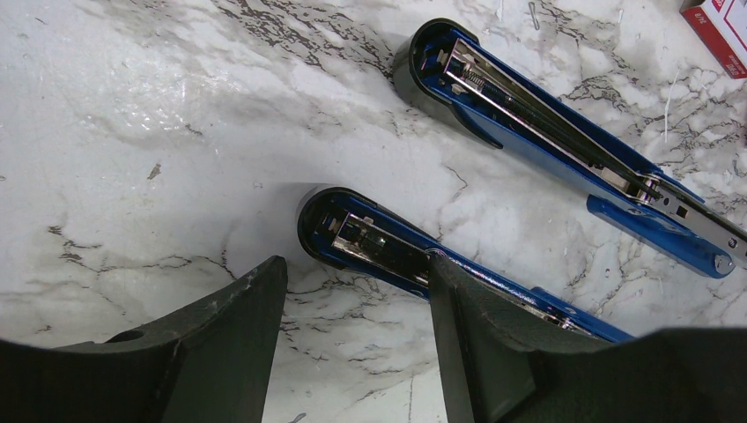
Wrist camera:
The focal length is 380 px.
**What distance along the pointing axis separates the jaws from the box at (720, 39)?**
12.8 centimeters

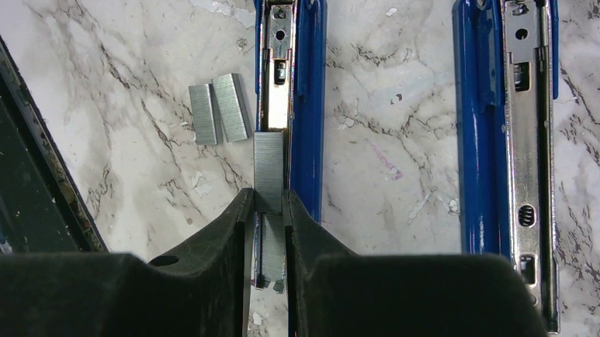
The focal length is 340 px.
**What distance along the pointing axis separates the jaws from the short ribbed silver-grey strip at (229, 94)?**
5.5 centimeters

